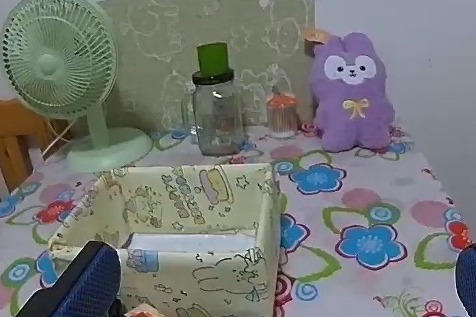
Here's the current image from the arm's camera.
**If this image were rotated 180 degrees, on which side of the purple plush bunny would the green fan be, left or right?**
right

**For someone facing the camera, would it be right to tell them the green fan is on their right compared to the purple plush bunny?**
yes

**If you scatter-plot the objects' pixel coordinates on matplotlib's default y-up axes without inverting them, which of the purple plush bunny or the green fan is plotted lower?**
the green fan

